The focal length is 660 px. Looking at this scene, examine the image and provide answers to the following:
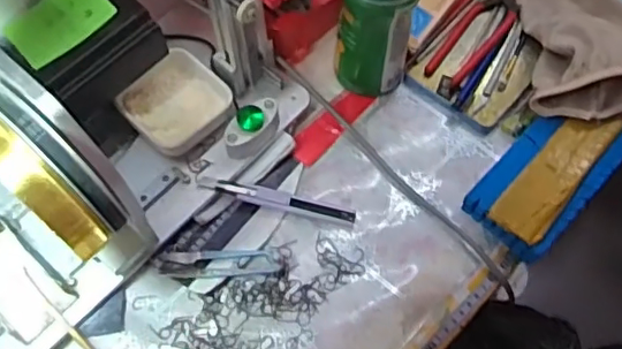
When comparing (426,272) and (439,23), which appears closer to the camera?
(426,272)

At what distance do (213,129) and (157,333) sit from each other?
0.576 feet

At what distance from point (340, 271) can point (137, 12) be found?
0.856ft

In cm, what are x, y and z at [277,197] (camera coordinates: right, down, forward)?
(-2.9, 2.0, 56.7)

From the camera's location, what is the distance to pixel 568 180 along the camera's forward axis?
21.38 inches

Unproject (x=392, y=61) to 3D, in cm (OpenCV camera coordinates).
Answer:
(7.1, -9.8, 57.7)

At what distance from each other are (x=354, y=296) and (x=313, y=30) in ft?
0.83

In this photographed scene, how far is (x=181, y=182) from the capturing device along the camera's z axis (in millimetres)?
564

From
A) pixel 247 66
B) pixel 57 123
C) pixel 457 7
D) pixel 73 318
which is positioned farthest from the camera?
pixel 457 7

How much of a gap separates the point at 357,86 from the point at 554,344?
327 millimetres

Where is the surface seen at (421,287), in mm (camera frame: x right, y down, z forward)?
(91, 94, 544)

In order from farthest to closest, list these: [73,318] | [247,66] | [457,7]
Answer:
[457,7]
[247,66]
[73,318]

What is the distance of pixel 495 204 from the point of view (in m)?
0.54

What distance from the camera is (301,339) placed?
52.4 centimetres

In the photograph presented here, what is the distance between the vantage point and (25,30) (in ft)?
1.67

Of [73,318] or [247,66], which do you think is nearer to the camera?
[73,318]

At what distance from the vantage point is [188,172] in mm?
571

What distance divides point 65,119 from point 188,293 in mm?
200

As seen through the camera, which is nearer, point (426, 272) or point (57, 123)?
point (57, 123)

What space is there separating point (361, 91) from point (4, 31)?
298mm

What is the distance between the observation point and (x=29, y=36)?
508mm

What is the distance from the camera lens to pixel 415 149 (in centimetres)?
59.6

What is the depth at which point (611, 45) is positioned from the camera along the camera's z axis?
1.841 feet
